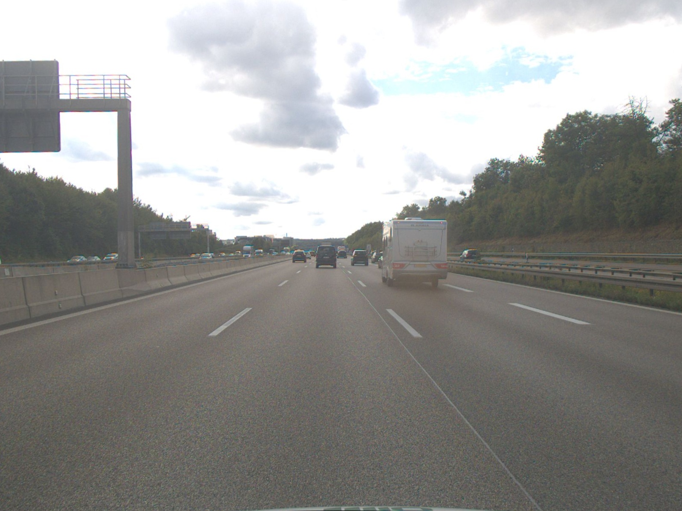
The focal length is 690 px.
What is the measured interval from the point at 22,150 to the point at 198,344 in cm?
2485

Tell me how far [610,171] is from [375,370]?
2853 inches

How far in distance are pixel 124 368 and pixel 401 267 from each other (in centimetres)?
1903

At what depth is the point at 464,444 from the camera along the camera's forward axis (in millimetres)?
5438

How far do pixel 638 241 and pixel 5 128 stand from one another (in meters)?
51.4

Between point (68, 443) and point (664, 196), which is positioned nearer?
point (68, 443)

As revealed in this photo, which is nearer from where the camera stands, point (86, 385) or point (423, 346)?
point (86, 385)

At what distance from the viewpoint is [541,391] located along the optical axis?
24.7 ft

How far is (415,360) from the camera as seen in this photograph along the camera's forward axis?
9588 millimetres

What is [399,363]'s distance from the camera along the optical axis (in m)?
9.35

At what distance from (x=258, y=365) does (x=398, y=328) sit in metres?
4.64

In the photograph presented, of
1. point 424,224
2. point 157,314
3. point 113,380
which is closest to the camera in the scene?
point 113,380

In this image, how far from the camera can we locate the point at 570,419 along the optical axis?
20.4 ft

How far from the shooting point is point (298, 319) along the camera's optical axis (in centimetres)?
1518

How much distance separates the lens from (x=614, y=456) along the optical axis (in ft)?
17.0

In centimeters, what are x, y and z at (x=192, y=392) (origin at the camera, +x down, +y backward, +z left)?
(140, -738, 159)

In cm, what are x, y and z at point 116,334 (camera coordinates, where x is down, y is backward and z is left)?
(137, -1256, 409)

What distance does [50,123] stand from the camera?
31764 millimetres

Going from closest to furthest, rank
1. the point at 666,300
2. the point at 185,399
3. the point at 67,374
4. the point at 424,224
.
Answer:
the point at 185,399 → the point at 67,374 → the point at 666,300 → the point at 424,224

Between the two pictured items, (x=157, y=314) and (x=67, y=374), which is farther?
(x=157, y=314)

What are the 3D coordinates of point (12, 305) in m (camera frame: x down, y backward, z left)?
(1.01, -14.67, 7.00)

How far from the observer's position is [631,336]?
1231 cm

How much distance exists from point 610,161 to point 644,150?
7.52m
